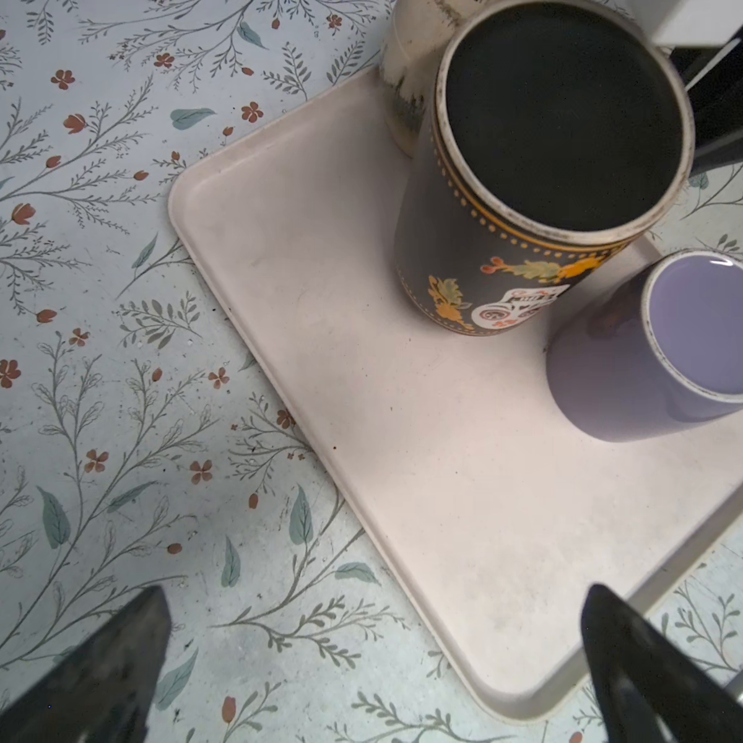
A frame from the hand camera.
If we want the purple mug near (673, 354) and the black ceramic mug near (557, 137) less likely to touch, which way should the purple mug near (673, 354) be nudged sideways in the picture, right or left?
right
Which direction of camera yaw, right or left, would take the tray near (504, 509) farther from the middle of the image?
left
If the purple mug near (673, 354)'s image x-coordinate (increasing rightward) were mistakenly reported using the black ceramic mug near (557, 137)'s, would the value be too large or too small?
too small
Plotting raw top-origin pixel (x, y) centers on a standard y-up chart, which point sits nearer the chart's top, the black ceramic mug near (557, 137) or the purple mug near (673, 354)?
the purple mug
